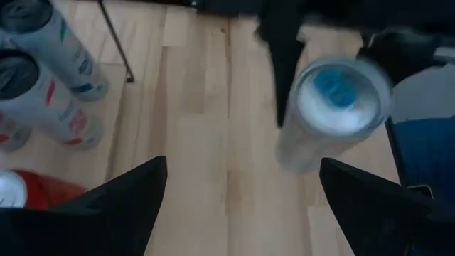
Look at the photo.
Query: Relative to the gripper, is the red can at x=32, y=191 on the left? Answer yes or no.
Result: yes
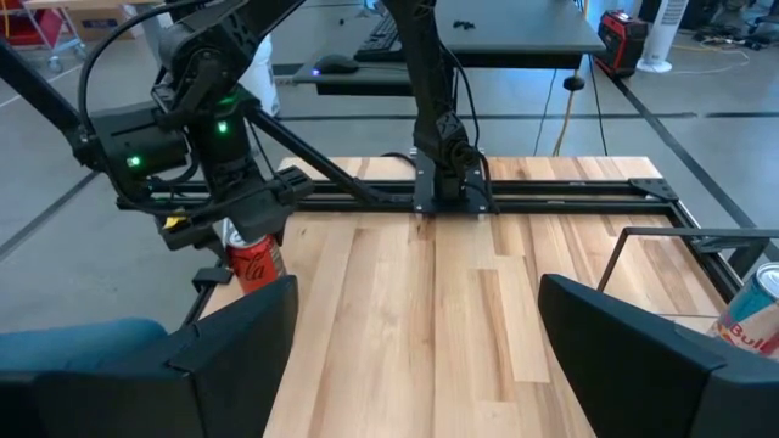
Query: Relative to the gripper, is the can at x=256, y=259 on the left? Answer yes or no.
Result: yes
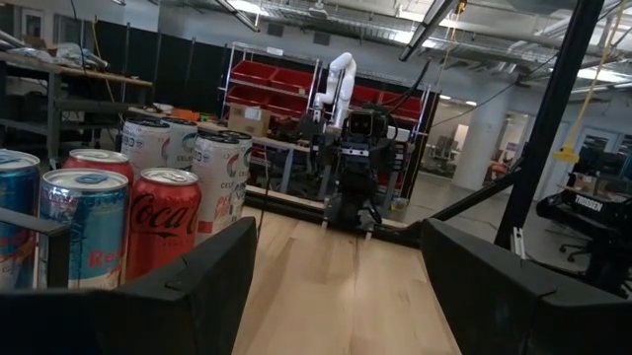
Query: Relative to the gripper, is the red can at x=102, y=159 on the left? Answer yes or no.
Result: yes
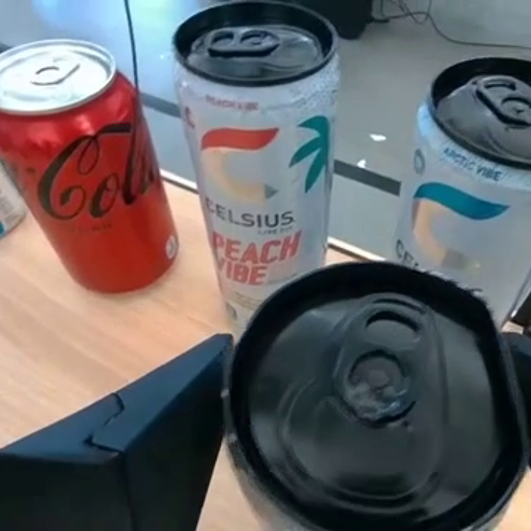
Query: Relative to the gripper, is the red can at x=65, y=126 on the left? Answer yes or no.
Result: yes
